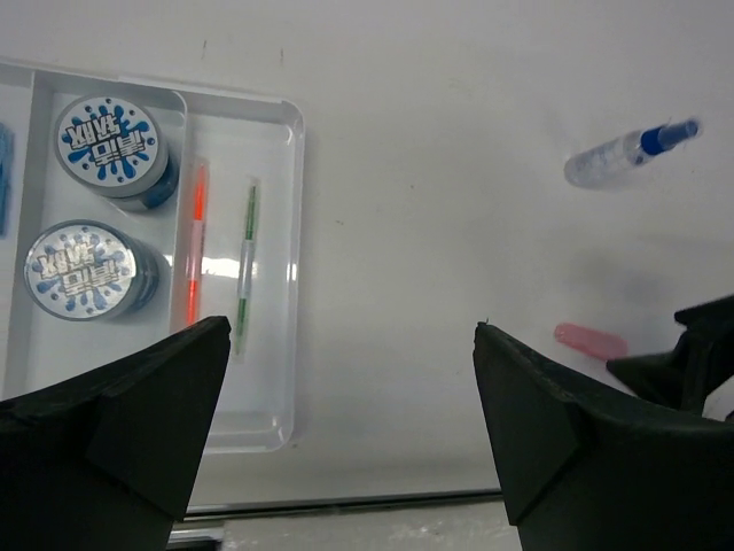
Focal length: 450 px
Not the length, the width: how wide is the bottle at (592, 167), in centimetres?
3.0 cm

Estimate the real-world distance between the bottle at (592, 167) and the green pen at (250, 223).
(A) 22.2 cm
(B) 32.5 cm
B

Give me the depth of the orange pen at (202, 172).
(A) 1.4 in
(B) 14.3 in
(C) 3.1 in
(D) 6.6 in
B

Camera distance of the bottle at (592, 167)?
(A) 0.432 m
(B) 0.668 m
A

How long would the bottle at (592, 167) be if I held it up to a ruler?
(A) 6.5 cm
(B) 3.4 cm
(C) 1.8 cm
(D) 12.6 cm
D

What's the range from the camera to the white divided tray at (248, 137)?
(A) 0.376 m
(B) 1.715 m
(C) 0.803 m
A

